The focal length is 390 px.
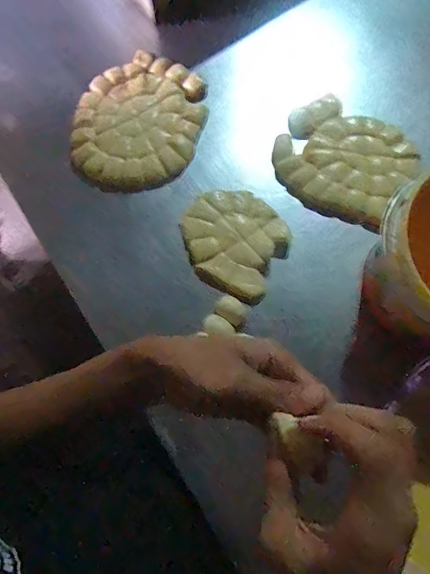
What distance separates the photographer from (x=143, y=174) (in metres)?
0.620

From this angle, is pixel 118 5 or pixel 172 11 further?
pixel 118 5

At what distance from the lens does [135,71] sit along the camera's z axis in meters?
0.664

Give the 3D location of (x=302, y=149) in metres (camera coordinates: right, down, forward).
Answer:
(0.143, -0.225, 0.633)

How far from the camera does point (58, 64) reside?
3.262 ft

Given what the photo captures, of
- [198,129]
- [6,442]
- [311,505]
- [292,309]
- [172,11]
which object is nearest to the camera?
[311,505]

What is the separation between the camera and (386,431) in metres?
0.204

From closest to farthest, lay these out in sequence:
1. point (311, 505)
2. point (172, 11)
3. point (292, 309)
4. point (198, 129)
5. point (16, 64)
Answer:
1. point (311, 505)
2. point (292, 309)
3. point (198, 129)
4. point (172, 11)
5. point (16, 64)

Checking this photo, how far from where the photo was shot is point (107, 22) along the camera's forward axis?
101.3 centimetres

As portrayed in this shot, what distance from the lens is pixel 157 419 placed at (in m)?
0.422

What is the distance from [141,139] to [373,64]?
43.5cm

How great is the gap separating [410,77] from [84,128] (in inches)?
22.33

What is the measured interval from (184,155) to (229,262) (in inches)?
8.13

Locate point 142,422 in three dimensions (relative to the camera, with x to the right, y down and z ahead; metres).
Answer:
(-0.079, 0.147, 0.419)

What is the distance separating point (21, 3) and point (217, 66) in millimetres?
537

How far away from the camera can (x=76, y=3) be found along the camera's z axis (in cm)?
94.7

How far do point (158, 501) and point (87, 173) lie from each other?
476 mm

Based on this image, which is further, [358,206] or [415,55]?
[415,55]

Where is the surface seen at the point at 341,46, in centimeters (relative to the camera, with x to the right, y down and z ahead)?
(22.7, -42.9, 69.3)

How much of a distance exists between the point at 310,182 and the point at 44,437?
0.505 m

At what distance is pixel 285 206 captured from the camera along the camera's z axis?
0.611 m

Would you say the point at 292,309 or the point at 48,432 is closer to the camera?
the point at 48,432

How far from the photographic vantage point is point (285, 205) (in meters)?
0.611
